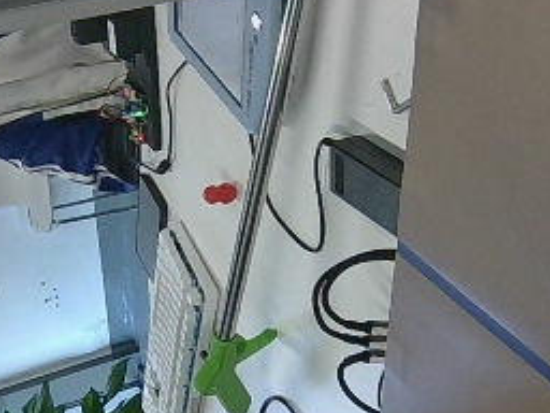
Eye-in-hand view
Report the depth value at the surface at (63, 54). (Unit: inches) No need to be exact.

approximately 61 inches

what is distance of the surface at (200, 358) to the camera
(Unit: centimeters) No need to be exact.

approximately 130 centimeters

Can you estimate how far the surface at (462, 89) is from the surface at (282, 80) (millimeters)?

approximately 269 millimeters

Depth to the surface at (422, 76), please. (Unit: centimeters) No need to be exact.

approximately 61 centimeters

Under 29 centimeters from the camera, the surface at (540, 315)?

no

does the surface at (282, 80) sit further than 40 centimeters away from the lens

yes

